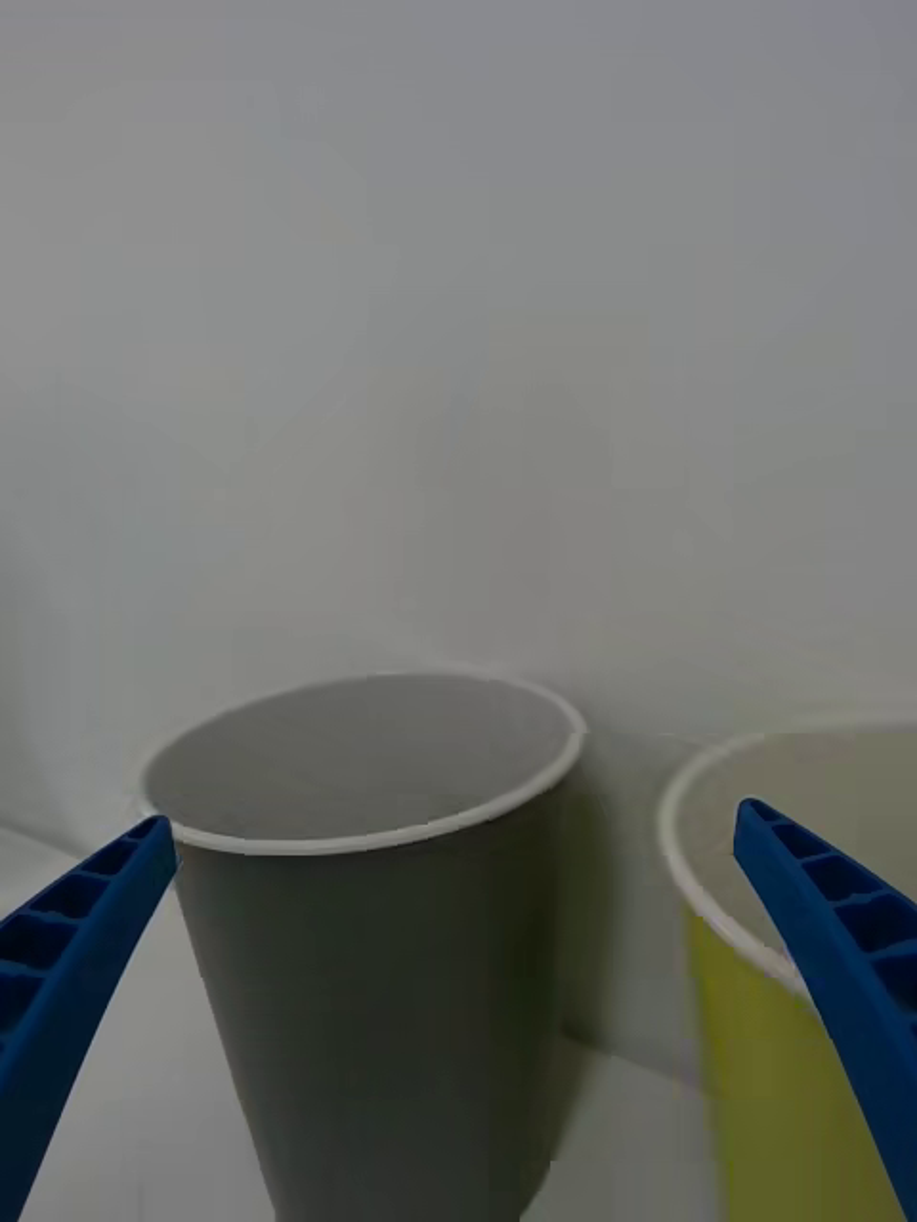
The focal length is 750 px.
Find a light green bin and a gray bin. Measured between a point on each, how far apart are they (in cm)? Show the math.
Light green bin: pixel (763, 1030), depth ≈ 19.4 cm
Gray bin: pixel (363, 955), depth ≈ 27.5 cm
Gap in the image plane ≈ 11.6 cm
Depth gap = 27.5 − 19.4 = 8.1 cm
Straight-line distance = √(gap in the image plane² + depth gap²) = √(11.6² + 8.1²) = 14.1 cm
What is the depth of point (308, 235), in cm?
42.6
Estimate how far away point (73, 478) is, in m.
0.60
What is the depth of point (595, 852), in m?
0.42
